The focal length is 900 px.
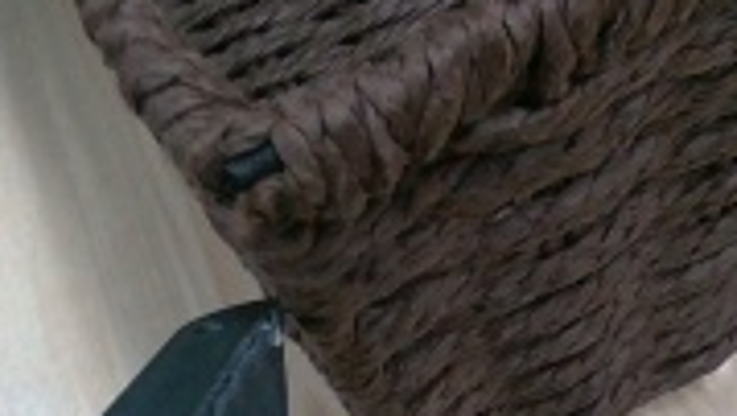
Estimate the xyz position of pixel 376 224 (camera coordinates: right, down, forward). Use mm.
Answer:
(1, 2, 104)

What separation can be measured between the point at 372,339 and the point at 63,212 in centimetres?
15.4

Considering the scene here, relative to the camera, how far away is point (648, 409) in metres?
0.181

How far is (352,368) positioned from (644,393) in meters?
0.077

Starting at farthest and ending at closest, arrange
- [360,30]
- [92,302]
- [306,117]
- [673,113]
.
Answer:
[360,30] → [92,302] → [673,113] → [306,117]

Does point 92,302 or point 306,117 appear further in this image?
point 92,302

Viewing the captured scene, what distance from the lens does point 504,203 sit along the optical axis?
0.388 ft

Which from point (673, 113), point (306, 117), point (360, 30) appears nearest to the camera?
point (306, 117)

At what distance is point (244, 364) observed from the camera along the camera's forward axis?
8.7 cm

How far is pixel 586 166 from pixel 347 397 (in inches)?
1.96

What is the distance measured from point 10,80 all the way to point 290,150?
8.49 inches

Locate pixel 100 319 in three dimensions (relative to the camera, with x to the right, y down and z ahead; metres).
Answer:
(-0.065, 0.028, 0.227)

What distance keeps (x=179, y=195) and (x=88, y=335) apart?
0.140 ft

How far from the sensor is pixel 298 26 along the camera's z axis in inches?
10.23

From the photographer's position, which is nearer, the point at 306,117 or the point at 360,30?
the point at 306,117

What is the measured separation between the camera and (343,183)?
9.6cm

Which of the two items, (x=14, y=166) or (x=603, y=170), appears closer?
(x=603, y=170)

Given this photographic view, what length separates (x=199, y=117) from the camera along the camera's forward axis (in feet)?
0.276

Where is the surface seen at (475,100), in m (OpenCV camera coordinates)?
(0.013, -0.012, 0.104)

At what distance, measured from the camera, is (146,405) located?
7.8 cm

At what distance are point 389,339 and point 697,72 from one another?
56 mm

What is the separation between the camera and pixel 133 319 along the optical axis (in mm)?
225

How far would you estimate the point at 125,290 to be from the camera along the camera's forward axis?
0.230 meters
